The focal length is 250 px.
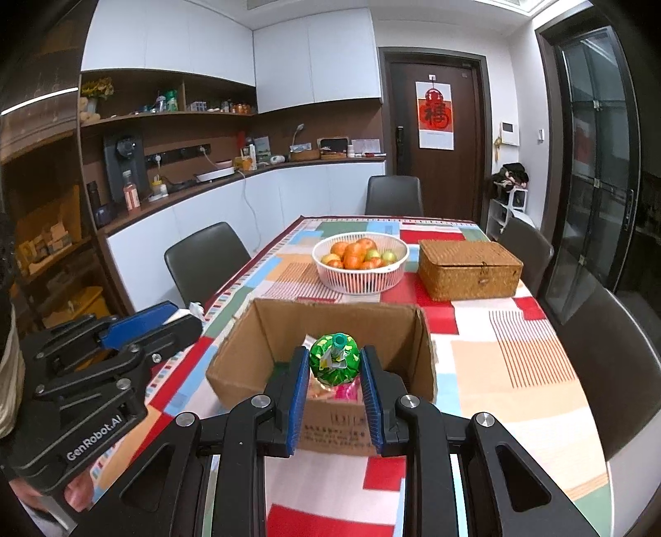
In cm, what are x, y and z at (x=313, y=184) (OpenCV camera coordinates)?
(-17.2, -82.4, 198.1)

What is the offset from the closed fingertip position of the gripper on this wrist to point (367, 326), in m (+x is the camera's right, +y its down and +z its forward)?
(0.043, 0.020, 0.209)

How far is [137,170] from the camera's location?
100.1cm

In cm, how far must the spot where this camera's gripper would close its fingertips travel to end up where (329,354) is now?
2.1

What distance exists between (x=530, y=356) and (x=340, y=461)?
0.40m

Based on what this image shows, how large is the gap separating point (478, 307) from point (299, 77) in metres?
2.04

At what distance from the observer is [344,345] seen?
0.363 ft

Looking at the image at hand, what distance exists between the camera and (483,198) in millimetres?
1982

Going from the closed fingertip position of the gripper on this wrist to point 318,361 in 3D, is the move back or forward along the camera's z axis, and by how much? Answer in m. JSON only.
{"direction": "back", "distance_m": 0.019}

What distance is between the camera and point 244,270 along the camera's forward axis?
30.79 inches

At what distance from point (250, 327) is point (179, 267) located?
65.4cm

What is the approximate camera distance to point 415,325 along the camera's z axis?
0.32 metres

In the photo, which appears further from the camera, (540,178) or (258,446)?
(540,178)

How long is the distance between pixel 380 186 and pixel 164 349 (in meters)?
1.75

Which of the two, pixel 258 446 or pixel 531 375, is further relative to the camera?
pixel 531 375

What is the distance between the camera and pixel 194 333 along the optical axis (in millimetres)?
133

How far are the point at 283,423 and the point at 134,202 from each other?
47.15 inches

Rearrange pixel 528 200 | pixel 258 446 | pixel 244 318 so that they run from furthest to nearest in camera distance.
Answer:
1. pixel 528 200
2. pixel 244 318
3. pixel 258 446

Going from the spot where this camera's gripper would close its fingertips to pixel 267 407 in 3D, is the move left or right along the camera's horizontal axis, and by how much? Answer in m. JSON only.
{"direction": "left", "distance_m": 0.022}

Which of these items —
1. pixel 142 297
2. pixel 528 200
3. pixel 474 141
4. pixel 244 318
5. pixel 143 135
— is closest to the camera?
pixel 244 318

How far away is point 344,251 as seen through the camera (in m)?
0.71

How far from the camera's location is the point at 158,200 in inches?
41.55

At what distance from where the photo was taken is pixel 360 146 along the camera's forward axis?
195.5cm

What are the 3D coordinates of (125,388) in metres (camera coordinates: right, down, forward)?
(-0.080, 0.040, 0.067)

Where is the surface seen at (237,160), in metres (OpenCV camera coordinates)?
(-0.733, -0.943, 1.666)

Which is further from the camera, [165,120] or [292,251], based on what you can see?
[165,120]

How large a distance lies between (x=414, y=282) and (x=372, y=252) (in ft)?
0.45
